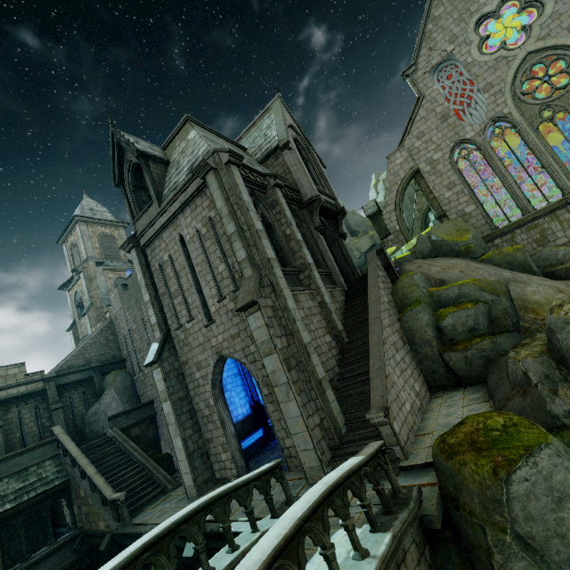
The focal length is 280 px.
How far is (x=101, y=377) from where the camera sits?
71.3 ft

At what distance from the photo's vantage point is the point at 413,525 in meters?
5.43

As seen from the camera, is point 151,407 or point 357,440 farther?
point 151,407

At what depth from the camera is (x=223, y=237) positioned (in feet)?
40.0

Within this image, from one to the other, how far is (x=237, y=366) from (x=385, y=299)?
913 cm

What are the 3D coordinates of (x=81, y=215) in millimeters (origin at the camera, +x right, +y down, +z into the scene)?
(-22962, -7788, 32156)

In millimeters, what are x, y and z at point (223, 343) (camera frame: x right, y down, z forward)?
(-2634, 2519, 12305)

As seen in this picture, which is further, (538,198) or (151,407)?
(538,198)

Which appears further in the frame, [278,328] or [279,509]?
[278,328]

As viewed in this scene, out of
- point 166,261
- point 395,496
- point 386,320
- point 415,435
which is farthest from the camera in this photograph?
point 166,261

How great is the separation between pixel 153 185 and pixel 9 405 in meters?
16.4

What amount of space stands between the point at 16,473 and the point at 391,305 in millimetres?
20283

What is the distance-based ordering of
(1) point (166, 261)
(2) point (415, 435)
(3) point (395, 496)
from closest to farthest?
(3) point (395, 496), (2) point (415, 435), (1) point (166, 261)

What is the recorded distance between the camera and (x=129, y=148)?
1522 cm

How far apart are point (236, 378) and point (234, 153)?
457 inches

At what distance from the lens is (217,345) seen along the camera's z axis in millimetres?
12523

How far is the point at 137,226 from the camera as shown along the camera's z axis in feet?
50.6

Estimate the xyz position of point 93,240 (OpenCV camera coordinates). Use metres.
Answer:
(-20.89, -4.82, 31.17)

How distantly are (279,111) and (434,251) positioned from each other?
45.9 feet

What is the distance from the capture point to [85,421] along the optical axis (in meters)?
19.9

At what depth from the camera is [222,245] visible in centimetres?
1248

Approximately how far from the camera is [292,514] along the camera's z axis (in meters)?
3.88

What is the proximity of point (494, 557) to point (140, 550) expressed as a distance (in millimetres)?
5904
